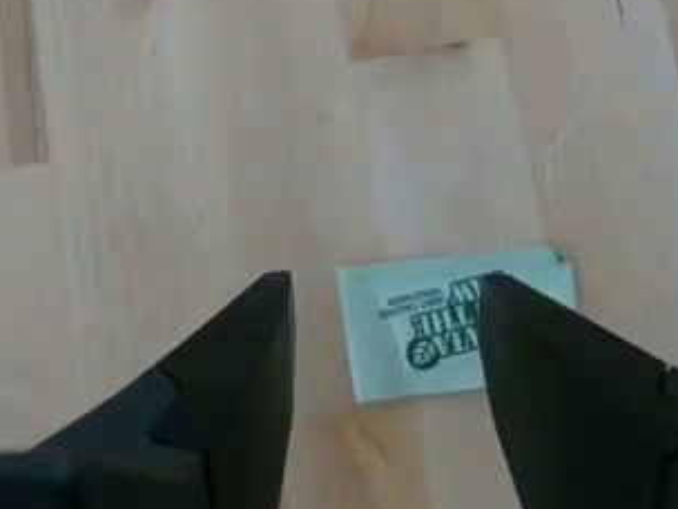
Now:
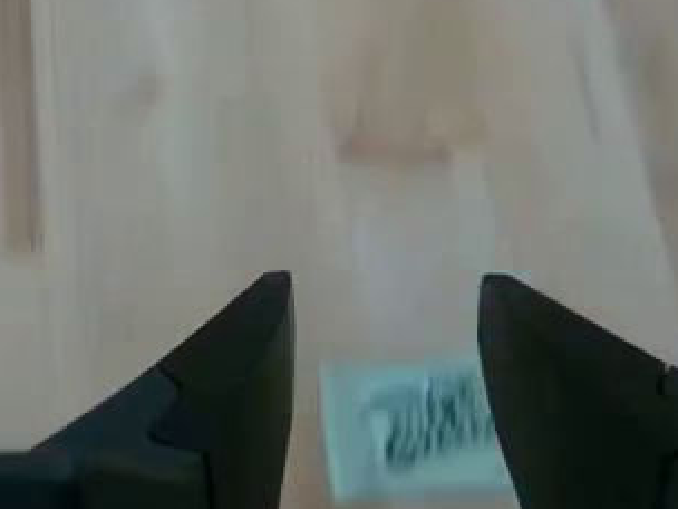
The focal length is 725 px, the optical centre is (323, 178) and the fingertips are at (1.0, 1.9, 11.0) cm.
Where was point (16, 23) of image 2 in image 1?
out of view
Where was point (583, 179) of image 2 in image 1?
[609, 72]
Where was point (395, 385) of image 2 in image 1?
[416, 289]
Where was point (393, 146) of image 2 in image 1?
[407, 41]
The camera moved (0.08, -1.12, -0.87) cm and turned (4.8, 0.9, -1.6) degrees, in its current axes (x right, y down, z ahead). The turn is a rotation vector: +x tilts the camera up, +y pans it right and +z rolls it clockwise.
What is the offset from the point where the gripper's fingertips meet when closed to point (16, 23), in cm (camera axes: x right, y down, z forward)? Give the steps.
Same point in image 1: out of view, so can't triangulate
Estimated depth: about 22.7 cm
Right of the camera = (x - centre x) * depth / focal length = (16 - 323) * 22.7 / 725 = -9.6 cm
Down from the camera = (y - centre y) * depth / focal length = (23 - 178) * 22.7 / 725 = -4.9 cm
From the fingertips = (right, down, depth) - fingertips = (-9.6, -4.9, 22.7) - (1.0, 1.9, 11.0) = (-10.6, -6.8, 11.7) cm
Between the fingers? no
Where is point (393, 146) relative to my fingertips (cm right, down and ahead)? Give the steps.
Same point in image 1: (407, 41)
Lens distortion: small
Without the rotation = (407, 41) rotated by (-4.8, -0.9, 1.6) degrees = (397, 105)
Disparity in y = 105 - 146 = -41 px
Pixels from centre = 105 - 178 = -73 px
Depth = (focal length * move down - pixels from centre * move ahead) / disparity = (725 * (-1.12) - (-73) * (-0.87)) / (-41) = (-812 - 63.51) / (-41) = -875.51 / (-41) = 21.4 cm
Right of the camera = (x - centre x) * depth / focal length = (393 - 323) * 21.4 / 725 = 2.1 cm
Down from the camera = (y - centre y) * depth / focal length = (146 - 178) * 21.4 / 725 = -0.9 cm
From the fingertips = (right, down, depth) - fingertips = (2.1, -0.9, 21.4) - (1.0, 1.9, 11.0) = (1.1, -2.8, 10.4) cm
Between the fingers? no
